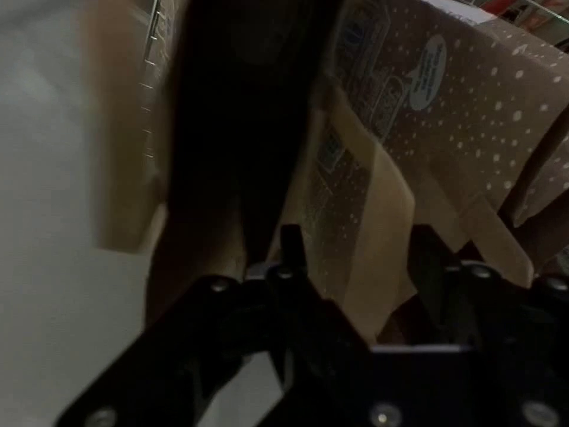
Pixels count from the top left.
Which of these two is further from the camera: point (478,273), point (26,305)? point (26,305)
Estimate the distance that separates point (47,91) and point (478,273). about 866 mm
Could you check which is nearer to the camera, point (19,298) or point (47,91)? point (19,298)
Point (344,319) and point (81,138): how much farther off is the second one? about 664 mm
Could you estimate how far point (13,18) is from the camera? about 913 mm
